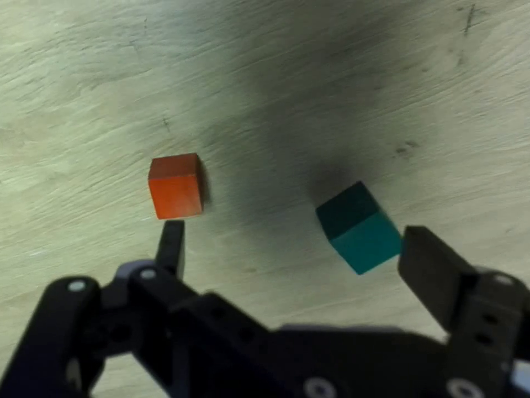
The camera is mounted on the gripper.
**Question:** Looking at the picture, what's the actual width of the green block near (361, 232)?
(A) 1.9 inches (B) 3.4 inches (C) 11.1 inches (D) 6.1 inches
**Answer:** A

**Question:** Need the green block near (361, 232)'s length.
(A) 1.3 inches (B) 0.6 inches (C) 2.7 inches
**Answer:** C

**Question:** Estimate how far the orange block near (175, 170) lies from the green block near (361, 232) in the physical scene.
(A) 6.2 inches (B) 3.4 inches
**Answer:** A

